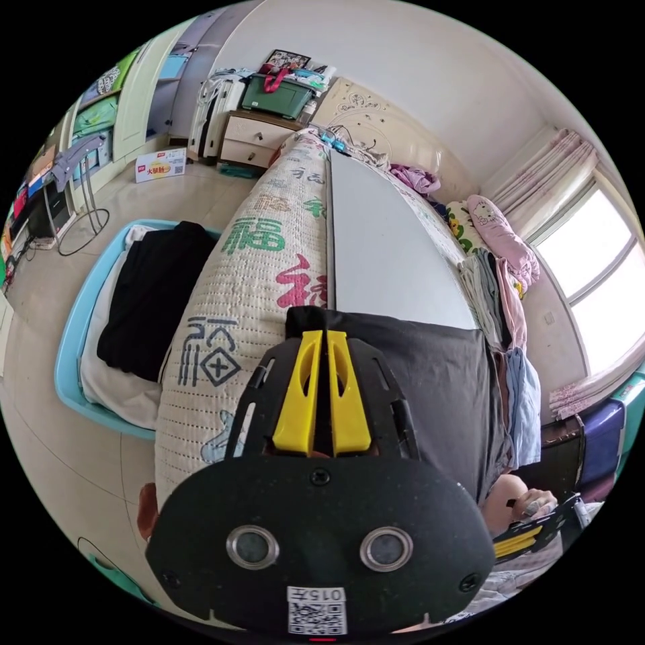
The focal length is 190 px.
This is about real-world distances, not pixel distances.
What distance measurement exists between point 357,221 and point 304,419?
0.439 metres

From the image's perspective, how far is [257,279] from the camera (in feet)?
0.709

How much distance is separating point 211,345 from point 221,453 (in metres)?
0.101

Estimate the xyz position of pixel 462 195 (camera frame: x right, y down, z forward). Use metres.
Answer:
(1.594, -1.528, 1.493)

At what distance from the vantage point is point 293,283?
24.0 centimetres

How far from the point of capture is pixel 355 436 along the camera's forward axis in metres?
0.062

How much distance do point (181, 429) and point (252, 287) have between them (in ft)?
0.546

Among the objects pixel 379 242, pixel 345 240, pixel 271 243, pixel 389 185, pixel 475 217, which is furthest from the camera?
pixel 475 217

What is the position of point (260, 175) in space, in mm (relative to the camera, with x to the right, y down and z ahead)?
(-495, -1173, 1108)

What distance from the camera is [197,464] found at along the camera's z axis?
0.109m

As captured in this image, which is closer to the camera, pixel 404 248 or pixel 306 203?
pixel 306 203

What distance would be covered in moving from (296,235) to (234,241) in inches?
4.17

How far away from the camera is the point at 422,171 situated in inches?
50.79

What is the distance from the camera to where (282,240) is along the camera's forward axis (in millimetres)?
270

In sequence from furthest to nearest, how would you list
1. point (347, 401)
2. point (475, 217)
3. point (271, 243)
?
1. point (475, 217)
2. point (271, 243)
3. point (347, 401)

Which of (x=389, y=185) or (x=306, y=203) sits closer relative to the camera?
(x=306, y=203)

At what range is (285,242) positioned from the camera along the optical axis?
10.66 inches

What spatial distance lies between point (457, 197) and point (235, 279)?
2.514 meters

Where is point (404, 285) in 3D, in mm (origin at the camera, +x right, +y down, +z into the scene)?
(157, -83, 344)

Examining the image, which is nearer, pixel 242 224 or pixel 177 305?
pixel 242 224

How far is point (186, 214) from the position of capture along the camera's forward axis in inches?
30.62

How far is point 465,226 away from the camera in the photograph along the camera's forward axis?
45.28 inches

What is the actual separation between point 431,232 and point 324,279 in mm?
858
